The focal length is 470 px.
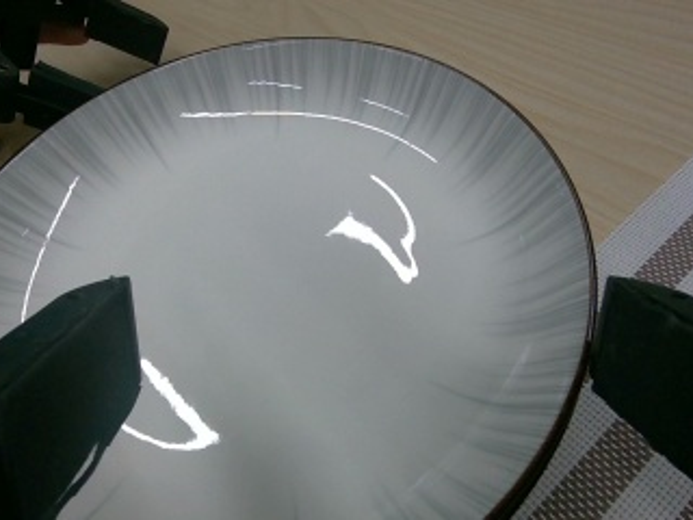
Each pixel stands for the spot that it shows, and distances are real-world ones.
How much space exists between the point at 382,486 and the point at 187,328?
0.273 feet

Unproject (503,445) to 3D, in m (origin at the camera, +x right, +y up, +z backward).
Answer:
(0.037, -0.044, -0.115)

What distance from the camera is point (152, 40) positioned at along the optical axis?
0.25 metres

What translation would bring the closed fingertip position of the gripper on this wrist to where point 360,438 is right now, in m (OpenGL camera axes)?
(0.002, -0.045, -0.024)

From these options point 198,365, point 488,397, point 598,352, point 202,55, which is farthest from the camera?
point 202,55

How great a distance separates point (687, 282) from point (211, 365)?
15.9 cm

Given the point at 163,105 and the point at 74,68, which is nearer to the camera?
the point at 163,105

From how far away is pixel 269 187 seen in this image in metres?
0.19

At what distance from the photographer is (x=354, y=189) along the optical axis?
180mm

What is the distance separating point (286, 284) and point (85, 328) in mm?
103

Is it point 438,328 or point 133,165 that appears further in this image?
point 133,165

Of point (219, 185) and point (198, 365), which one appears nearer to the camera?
point (198, 365)

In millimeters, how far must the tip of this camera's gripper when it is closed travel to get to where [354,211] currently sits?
69

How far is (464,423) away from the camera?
0.427 ft

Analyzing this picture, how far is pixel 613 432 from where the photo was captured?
0.14m

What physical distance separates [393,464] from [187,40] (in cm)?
27.0

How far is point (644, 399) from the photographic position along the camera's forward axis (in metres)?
0.08

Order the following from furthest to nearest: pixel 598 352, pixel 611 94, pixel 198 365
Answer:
pixel 611 94
pixel 198 365
pixel 598 352

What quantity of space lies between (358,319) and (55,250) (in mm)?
116

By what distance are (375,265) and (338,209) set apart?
0.090ft

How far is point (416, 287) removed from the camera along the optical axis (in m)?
0.16

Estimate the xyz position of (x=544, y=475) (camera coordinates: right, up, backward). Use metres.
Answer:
(0.054, -0.059, -0.130)

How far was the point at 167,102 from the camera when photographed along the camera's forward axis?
180mm

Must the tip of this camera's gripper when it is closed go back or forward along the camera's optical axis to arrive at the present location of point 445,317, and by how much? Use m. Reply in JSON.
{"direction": "forward", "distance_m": 0.038}

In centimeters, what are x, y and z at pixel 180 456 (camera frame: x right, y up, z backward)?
(-5.0, -5.9, -13.8)

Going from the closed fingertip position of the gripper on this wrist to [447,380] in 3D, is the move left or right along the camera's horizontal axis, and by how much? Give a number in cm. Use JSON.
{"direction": "right", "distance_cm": 2.7}

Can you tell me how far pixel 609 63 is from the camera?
0.748 feet
